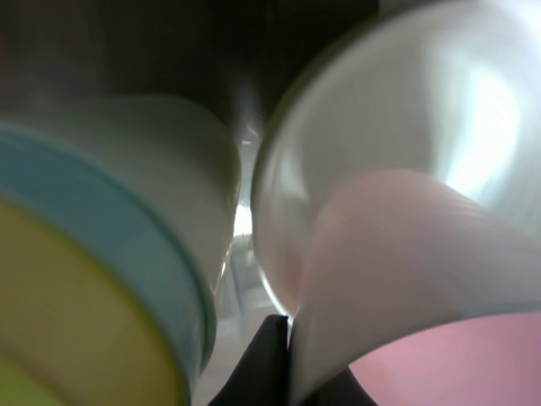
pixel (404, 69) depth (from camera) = 6 inches
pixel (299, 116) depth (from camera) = 6 inches
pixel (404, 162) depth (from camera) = 6 inches
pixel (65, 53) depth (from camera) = 6 inches
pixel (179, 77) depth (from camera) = 6 inches
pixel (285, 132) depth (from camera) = 6 inches
